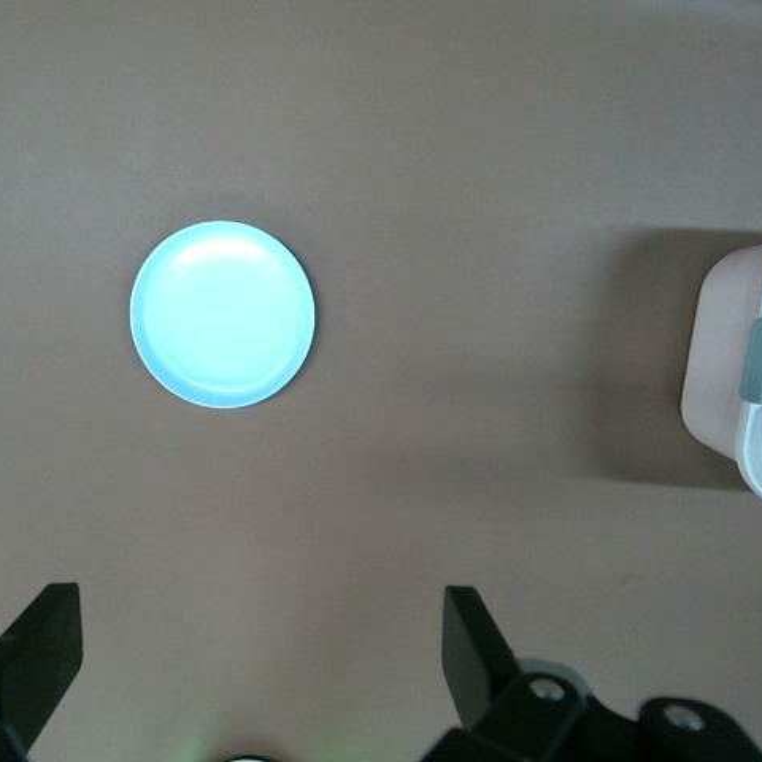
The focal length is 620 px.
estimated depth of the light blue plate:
62.1 cm
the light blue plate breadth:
18.3 cm
